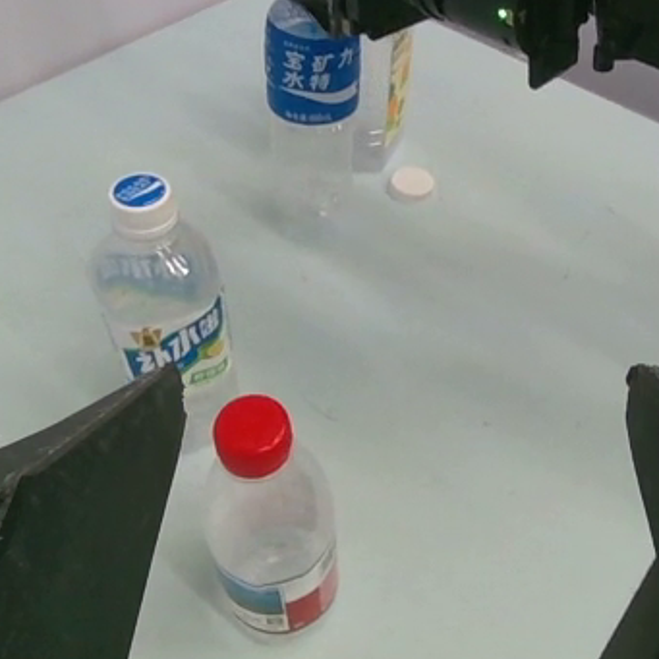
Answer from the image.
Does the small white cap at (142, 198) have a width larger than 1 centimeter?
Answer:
yes
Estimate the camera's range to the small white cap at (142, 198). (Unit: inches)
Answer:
14 inches
